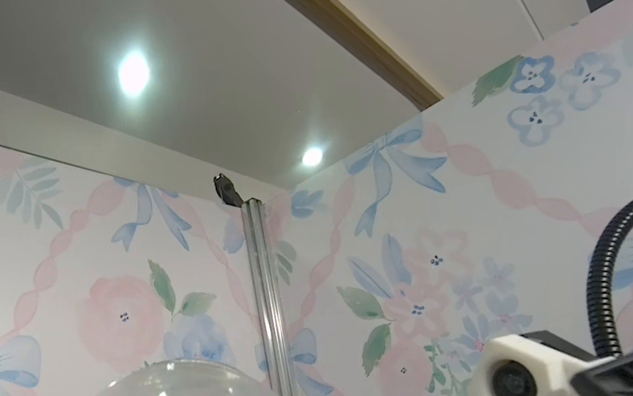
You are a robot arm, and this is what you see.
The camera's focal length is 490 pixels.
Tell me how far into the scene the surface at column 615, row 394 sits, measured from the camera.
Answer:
12.3 centimetres
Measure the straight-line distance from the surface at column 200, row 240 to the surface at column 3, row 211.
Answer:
35.1 centimetres
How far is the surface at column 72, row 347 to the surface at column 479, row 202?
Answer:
59.5 centimetres
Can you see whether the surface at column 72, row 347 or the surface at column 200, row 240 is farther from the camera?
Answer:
the surface at column 200, row 240
